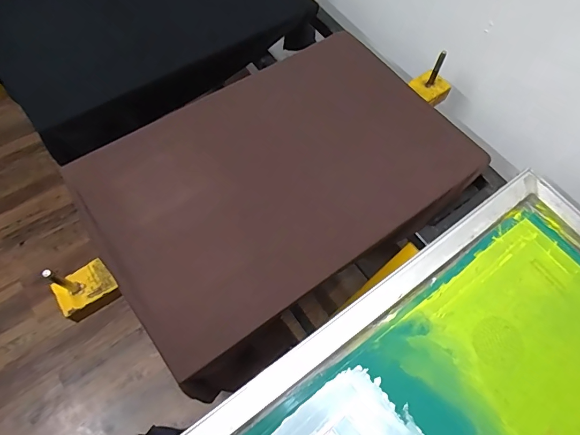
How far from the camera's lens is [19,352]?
1.340 meters

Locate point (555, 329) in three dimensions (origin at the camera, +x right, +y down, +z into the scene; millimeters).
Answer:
(378, 159, 533)

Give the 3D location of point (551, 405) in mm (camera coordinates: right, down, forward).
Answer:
(343, 246, 491)

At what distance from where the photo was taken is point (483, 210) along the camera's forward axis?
1.934 feet

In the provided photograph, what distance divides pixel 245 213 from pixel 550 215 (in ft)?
1.609

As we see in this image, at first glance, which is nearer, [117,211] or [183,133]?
[117,211]

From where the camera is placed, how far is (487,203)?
1.955 feet

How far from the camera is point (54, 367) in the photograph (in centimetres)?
128.3

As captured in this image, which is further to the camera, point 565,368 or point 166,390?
point 166,390

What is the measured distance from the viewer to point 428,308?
546 mm

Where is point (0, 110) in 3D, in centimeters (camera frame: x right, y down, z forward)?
(-127.0, -47.0, 175.5)

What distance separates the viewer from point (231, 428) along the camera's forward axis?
45.8 cm

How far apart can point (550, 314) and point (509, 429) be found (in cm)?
17.5

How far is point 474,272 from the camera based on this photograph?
22.50 inches

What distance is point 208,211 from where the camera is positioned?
0.614 meters

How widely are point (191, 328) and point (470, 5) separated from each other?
30.72 inches

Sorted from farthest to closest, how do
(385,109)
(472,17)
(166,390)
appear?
1. (166,390)
2. (472,17)
3. (385,109)

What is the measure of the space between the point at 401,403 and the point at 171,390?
989mm

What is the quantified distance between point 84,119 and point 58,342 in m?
0.956

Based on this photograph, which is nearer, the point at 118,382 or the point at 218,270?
the point at 218,270

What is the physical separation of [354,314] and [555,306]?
0.303m

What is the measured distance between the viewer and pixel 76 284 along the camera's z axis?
0.574m

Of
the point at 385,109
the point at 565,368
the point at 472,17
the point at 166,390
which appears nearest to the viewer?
the point at 565,368
